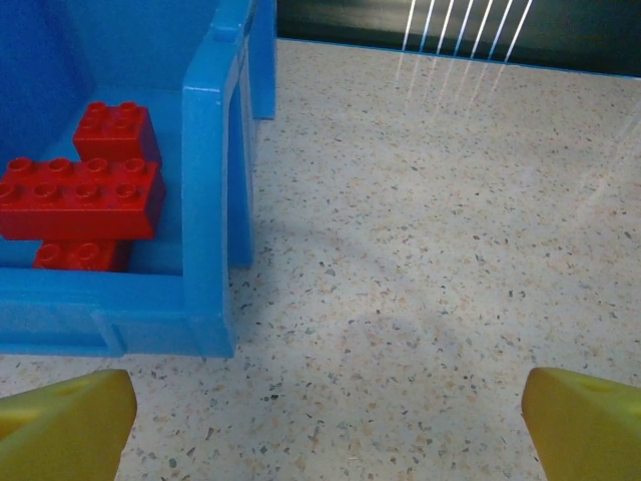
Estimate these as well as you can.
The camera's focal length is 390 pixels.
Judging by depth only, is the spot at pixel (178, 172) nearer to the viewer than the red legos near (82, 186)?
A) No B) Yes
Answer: A) No
